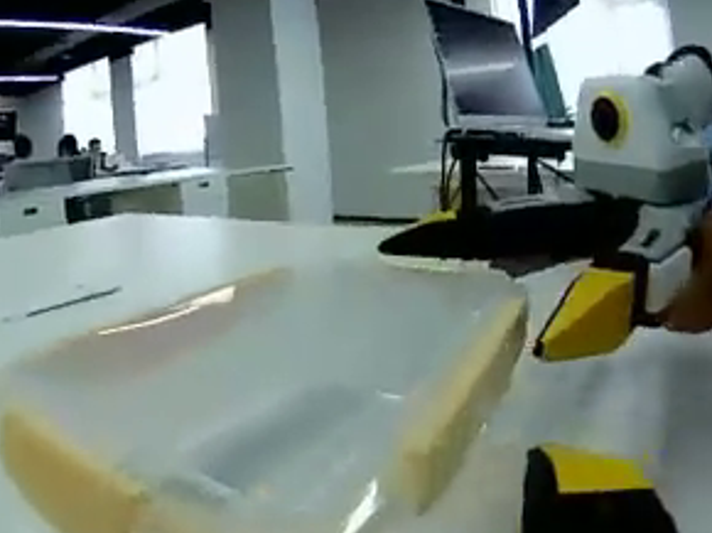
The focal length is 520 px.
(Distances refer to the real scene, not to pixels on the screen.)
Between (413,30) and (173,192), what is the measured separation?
119.65 inches

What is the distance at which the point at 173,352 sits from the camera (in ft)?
0.69

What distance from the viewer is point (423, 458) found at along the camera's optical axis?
0.11 metres

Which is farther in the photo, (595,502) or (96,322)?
(96,322)

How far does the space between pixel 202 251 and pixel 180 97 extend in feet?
16.95

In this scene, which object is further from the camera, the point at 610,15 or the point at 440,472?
the point at 610,15

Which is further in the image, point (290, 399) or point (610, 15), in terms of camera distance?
point (610, 15)

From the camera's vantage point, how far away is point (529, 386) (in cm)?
30.4

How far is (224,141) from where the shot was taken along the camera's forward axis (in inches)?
178.94

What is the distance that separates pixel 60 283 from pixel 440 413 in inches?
22.26

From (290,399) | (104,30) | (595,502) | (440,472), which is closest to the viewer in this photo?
(595,502)

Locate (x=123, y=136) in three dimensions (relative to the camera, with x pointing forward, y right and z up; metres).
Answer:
(5.257, -2.574, 1.465)

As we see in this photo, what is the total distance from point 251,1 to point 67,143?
2437 millimetres

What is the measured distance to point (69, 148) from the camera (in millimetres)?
4674

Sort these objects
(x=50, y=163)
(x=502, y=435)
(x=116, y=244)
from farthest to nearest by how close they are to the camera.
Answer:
(x=50, y=163) → (x=116, y=244) → (x=502, y=435)

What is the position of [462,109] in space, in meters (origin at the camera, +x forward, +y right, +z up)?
(0.838, 0.189, 0.257)

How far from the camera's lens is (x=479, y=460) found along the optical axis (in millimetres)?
234

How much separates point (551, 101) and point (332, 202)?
13.086ft

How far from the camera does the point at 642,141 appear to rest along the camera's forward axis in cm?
22.8

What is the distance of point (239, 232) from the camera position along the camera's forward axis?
0.89m

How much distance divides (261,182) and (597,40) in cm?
336.3

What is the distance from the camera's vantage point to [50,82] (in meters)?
5.09

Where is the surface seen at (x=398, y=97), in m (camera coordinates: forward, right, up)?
(4.865, 0.466, 1.621)
